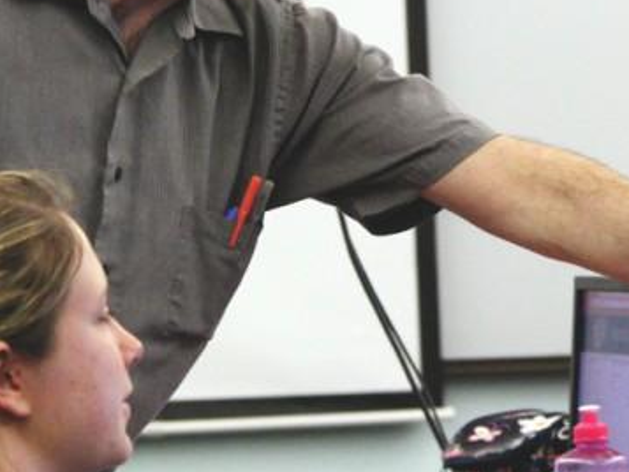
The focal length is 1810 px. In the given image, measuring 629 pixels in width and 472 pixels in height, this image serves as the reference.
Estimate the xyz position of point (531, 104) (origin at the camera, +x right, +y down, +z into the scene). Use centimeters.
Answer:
(47, -29, 392)

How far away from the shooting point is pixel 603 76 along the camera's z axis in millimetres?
3942

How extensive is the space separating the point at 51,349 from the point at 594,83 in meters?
2.72

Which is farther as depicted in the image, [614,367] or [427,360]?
[427,360]

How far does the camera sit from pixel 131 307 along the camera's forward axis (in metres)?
1.96

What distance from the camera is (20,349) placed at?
53.5 inches

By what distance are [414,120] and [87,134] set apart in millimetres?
421

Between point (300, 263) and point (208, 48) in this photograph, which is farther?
point (300, 263)

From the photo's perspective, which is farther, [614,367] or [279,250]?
[279,250]

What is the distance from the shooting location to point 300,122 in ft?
7.05

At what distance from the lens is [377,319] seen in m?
3.79

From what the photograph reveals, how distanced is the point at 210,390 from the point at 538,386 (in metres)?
0.72

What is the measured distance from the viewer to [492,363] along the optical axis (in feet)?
12.8

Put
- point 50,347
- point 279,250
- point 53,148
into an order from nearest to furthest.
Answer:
point 50,347
point 53,148
point 279,250

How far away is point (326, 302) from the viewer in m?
3.78

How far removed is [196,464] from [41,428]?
7.90ft

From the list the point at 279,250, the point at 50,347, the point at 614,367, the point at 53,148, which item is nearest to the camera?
the point at 50,347

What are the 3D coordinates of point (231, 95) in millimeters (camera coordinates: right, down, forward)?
(-95, -161, 2079)

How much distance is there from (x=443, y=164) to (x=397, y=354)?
5.46 feet

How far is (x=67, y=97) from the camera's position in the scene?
1.90m

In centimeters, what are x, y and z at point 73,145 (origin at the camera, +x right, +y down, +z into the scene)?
(-25, -10, 191)

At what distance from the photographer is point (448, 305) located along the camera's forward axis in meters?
3.90

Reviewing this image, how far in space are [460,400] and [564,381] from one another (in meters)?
0.24
